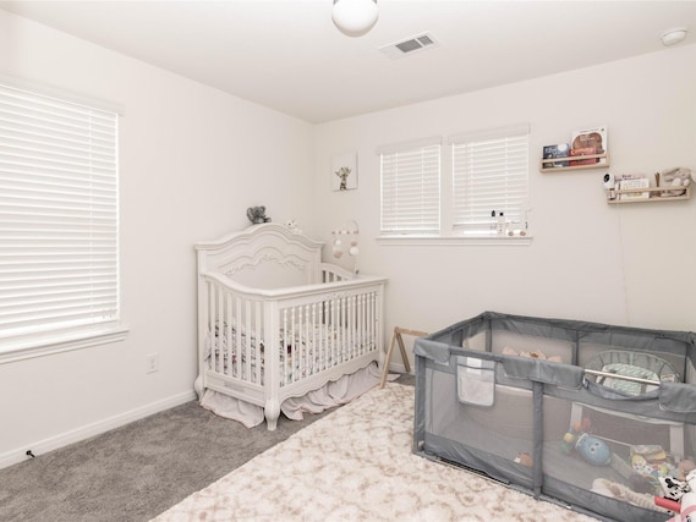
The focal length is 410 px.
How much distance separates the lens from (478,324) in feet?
9.41

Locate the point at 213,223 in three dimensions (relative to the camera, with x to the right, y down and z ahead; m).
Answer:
(-0.98, -0.28, 3.01)

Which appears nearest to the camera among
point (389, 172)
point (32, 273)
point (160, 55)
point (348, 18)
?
point (348, 18)

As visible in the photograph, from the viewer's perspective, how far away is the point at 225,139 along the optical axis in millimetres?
3100

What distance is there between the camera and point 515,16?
6.85ft

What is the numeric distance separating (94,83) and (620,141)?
3.15 metres

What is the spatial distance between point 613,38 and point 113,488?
340cm

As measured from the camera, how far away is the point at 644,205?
8.32 ft

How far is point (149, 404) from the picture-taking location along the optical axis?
8.65ft

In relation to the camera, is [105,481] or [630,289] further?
[630,289]

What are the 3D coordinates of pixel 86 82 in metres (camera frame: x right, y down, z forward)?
(-1.47, -1.00, 2.31)

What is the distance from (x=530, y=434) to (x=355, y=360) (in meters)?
1.49

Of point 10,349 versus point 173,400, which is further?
point 173,400

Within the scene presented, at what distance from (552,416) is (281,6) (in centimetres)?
223

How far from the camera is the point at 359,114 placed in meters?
3.64

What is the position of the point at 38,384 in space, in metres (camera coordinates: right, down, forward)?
(-1.62, 0.65, 2.14)

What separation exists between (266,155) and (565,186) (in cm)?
227

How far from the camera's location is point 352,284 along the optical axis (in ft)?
10.0

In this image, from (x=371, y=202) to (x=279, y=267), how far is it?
3.21 ft

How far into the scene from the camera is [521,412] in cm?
186

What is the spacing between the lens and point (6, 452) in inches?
79.9

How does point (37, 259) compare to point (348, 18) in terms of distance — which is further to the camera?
point (37, 259)

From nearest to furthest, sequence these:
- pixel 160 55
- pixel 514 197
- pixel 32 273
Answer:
pixel 32 273 → pixel 160 55 → pixel 514 197
